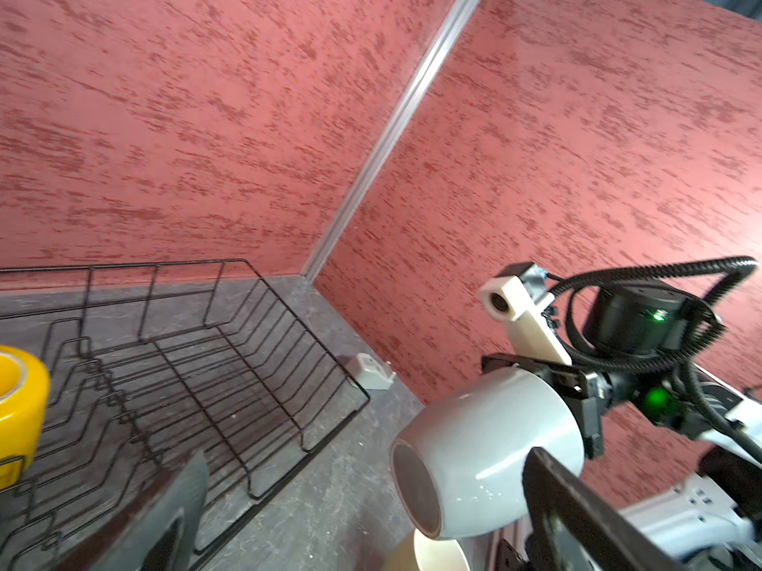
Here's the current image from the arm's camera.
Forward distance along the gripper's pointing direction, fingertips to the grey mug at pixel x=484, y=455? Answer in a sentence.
For the fingertips to be even with the grey mug at pixel x=484, y=455, the arm must advance 5.7 cm.
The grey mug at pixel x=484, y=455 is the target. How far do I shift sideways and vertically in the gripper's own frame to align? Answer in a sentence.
The in-plane displacement from the gripper axis to the grey mug at pixel x=484, y=455 amounts to 6.7 cm to the right and 7.4 cm down.
